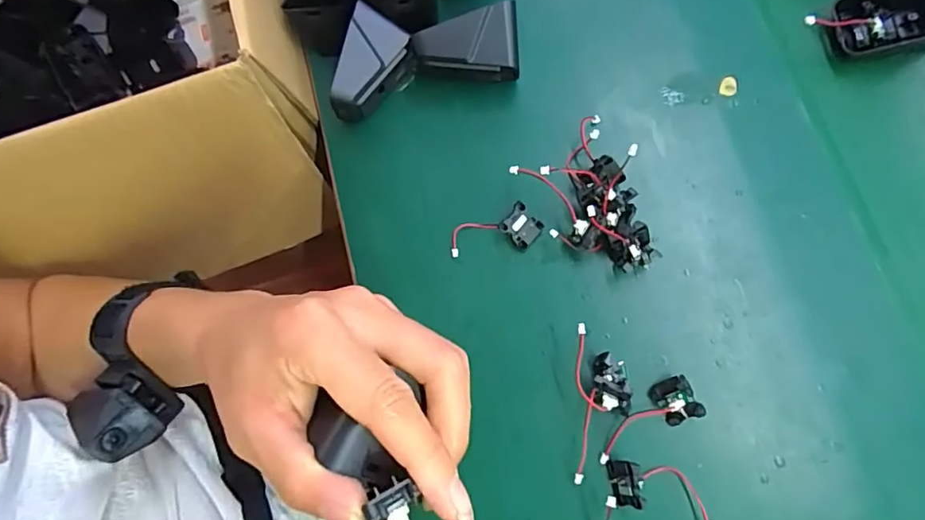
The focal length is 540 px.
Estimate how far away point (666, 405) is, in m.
0.285
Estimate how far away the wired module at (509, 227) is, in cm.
32.6
